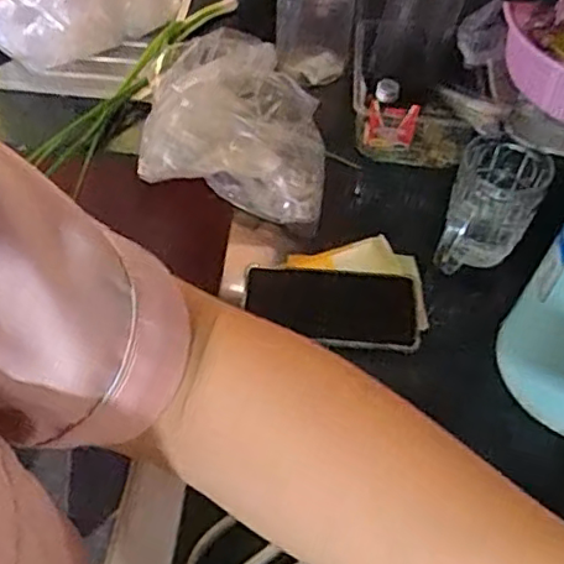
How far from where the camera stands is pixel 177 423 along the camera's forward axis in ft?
0.965

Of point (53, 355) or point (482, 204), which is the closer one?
point (53, 355)

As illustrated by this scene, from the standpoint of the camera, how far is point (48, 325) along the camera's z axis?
0.775 feet

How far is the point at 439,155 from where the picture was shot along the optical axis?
79.2 centimetres

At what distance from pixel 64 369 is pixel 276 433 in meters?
0.083

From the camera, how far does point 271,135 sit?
729 millimetres

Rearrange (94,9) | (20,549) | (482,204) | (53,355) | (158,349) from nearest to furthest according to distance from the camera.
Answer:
(20,549) → (53,355) → (158,349) → (482,204) → (94,9)

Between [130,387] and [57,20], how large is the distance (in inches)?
26.51

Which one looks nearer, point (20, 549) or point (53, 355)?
point (20, 549)

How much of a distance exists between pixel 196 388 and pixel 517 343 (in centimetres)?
38.7

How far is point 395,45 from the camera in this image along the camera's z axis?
2.884 ft

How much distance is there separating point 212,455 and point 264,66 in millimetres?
649

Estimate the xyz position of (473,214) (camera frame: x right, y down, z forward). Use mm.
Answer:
(173, -61, 643)

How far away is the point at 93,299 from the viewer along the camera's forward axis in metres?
0.248

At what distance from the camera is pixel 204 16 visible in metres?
0.947

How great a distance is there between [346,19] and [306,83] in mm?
91

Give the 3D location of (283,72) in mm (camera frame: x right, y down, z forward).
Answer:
(2, -254, 849)

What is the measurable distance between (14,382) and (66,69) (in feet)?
2.441

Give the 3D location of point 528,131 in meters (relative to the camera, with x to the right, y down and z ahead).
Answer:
(0.249, -0.152, 0.717)

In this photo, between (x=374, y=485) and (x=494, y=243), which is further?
(x=494, y=243)

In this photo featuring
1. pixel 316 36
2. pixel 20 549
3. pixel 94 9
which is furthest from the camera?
pixel 316 36

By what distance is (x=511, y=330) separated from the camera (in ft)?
1.986

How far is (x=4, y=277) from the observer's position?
0.223 metres
